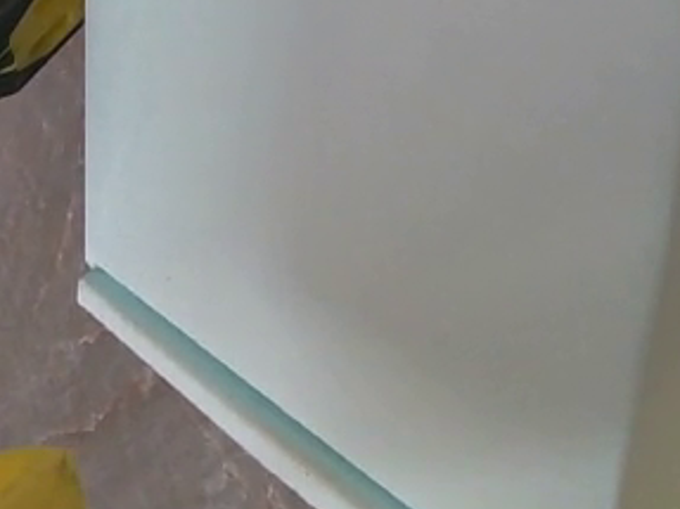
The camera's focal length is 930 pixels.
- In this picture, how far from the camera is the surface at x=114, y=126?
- 13.6 cm
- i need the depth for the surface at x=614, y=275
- 7.6 cm
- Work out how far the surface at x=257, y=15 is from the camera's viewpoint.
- 10.3 cm
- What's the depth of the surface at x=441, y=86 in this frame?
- 8.5 cm
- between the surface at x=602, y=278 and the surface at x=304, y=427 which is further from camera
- the surface at x=304, y=427
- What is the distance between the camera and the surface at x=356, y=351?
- 10.5 cm
